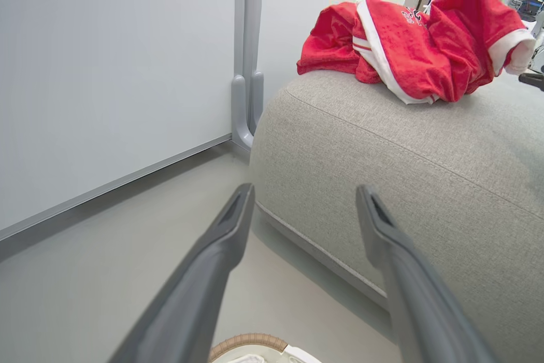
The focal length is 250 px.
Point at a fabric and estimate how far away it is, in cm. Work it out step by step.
Pixel: (436, 55)
Endpoints: (302, 51), (531, 51)
Size in the image = 531 − 302 = 229 px
Physical size ≈ 32.6 cm
Distance = focal length × physical size / size in the image = 250 × 32.6 / 229 = 35.6 cm
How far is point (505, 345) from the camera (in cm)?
30.5
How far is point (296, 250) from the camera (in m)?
0.566
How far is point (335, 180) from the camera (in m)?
0.355
